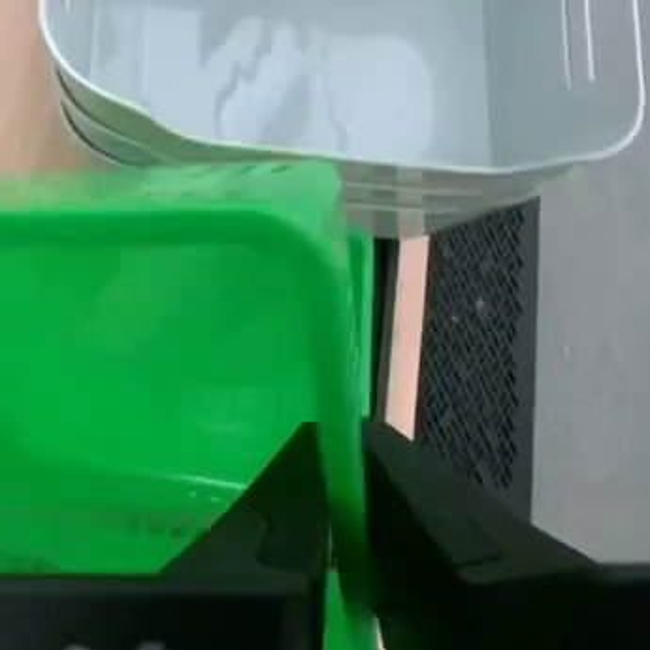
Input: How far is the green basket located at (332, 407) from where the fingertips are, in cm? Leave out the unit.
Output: 2.9
